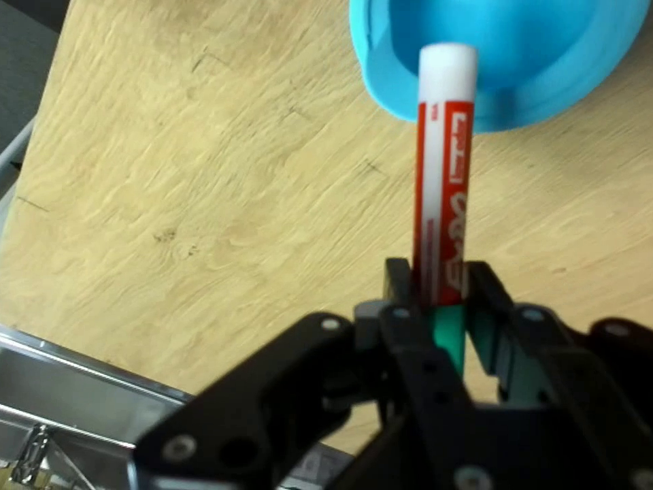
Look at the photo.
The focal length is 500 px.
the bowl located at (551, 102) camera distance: 18.5 cm
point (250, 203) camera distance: 38.1 cm
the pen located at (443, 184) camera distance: 15.2 cm
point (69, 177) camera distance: 39.3 cm
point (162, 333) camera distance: 58.0 cm
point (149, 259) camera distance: 46.4 cm
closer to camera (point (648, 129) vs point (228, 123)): Point (648, 129)
